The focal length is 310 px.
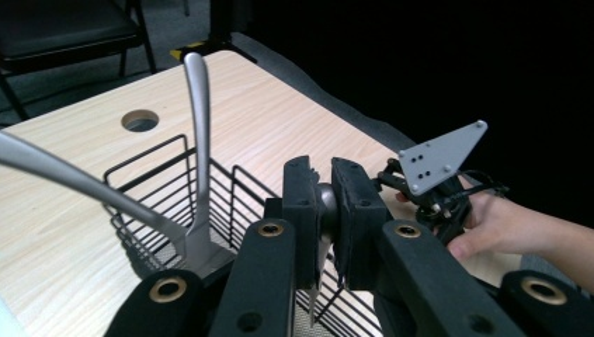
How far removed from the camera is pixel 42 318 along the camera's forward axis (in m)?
0.256

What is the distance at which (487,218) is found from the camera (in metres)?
0.320

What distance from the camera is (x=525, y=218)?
315 millimetres

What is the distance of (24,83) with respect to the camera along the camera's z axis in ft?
4.172

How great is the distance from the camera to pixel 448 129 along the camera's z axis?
1.167 meters

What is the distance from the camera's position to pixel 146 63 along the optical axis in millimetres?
1508

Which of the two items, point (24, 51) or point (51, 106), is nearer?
point (24, 51)

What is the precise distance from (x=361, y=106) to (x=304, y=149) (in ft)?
3.339

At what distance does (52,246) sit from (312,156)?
1.038 feet

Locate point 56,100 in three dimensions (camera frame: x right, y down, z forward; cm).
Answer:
(-99.7, -28.3, 124.3)

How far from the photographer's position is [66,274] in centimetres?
28.2

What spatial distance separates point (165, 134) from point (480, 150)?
1.116m

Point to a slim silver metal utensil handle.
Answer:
[325, 204]

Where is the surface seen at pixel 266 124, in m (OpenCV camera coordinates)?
(-0.048, -0.069, 0.472)

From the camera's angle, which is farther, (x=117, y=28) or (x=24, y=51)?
(x=117, y=28)

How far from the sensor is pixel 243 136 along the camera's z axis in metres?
0.444

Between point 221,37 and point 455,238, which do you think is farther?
point 221,37

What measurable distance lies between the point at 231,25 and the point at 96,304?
1.535 metres
